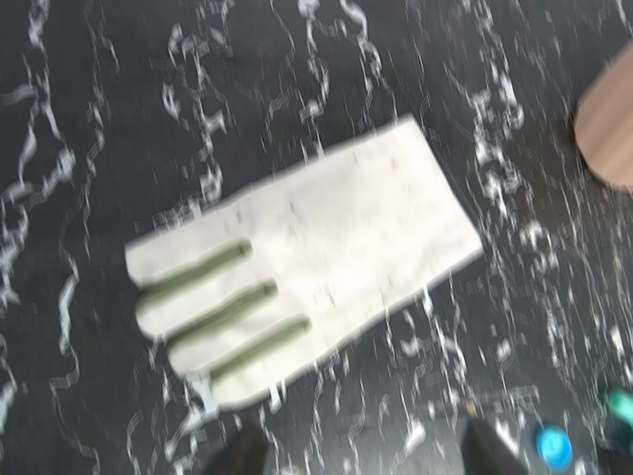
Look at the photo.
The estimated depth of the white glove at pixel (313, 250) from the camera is 271mm.
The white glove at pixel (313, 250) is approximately 134mm in width.
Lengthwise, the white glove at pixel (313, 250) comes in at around 250mm.
